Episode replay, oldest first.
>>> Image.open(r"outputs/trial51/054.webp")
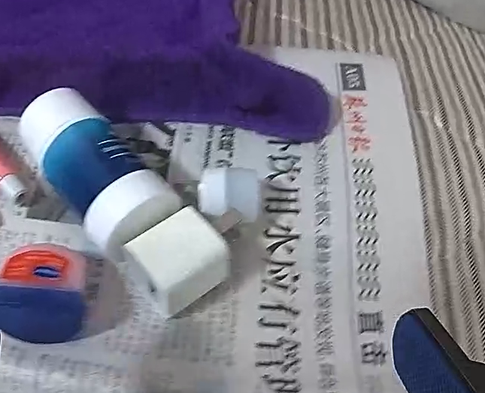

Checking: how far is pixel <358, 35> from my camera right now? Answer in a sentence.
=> The scene depth at pixel <358, 35> is 27.4 cm.
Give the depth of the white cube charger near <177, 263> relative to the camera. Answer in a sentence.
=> In this image, the depth of the white cube charger near <177, 263> is roughly 15.5 cm.
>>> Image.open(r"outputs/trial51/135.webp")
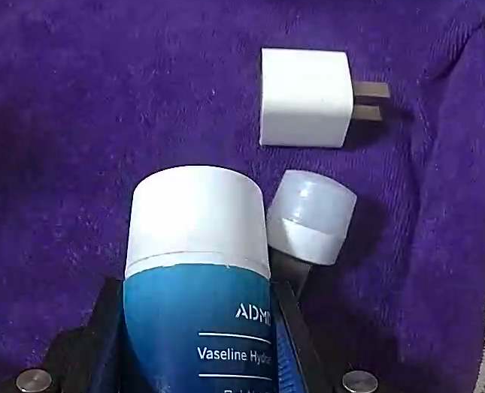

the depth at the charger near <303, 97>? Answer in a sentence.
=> Seen from the camera, the charger near <303, 97> lies at a depth of 13.7 cm.
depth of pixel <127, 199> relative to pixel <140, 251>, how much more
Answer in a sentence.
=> Behind pixel <140, 251>, at a greater camera distance, sits pixel <127, 199>, by 4.6 cm.
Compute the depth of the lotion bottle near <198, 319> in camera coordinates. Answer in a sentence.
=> The lotion bottle near <198, 319> is at a depth of 9.3 cm.
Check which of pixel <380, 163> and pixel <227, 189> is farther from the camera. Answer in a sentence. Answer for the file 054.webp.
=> Of pixel <380, 163> and pixel <227, 189>, the one farther from the camera is pixel <380, 163>.
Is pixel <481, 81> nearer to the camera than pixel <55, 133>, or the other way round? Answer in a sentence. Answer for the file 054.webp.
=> From the camera's viewpoint, the closer of pixel <55, 133> and pixel <481, 81> is pixel <55, 133>.
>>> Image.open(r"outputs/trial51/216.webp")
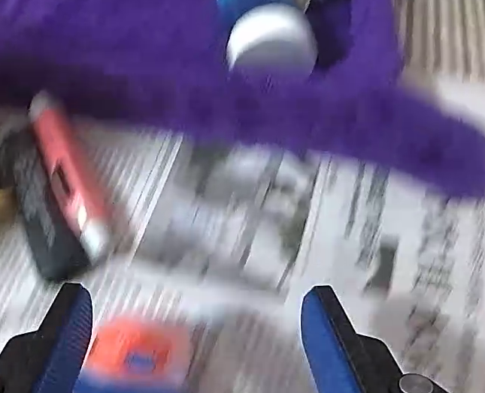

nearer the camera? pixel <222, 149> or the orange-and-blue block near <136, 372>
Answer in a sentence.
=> Of pixel <222, 149> and the orange-and-blue block near <136, 372>, nearest the camera position is the orange-and-blue block near <136, 372>.
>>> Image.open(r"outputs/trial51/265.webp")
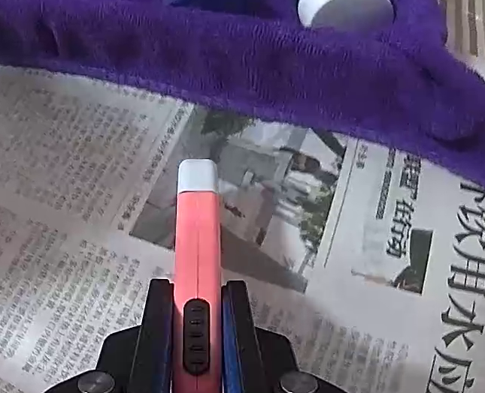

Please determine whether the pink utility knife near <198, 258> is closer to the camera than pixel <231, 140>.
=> Yep
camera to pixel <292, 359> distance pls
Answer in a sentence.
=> The z-distance from the camera to pixel <292, 359> is 9.4 cm.
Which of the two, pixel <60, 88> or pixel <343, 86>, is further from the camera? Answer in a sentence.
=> Between pixel <343, 86> and pixel <60, 88>, the one that lies farther from the camera is pixel <60, 88>.
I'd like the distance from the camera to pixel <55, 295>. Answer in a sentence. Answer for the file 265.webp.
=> From the lens, pixel <55, 295> is about 13.9 cm away.
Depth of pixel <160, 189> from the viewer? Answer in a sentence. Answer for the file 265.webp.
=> Pixel <160, 189> appears at a camera distance of 15.8 cm.
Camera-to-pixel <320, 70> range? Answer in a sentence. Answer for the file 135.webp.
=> Pixel <320, 70> appears at a camera distance of 14.0 cm.
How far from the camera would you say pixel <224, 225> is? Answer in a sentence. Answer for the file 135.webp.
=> The range from the camera to pixel <224, 225> is 10.5 cm.
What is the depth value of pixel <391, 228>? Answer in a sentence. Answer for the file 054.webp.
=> Pixel <391, 228> lies at roughly 19.3 cm from the camera.
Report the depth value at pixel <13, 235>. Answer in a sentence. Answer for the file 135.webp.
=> The distance between the lens and pixel <13, 235> is 14.4 cm.
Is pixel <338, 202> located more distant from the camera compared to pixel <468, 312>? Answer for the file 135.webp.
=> Yep
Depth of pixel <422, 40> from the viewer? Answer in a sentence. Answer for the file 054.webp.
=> Along the camera's viewing axis, pixel <422, 40> is 27.8 cm out.
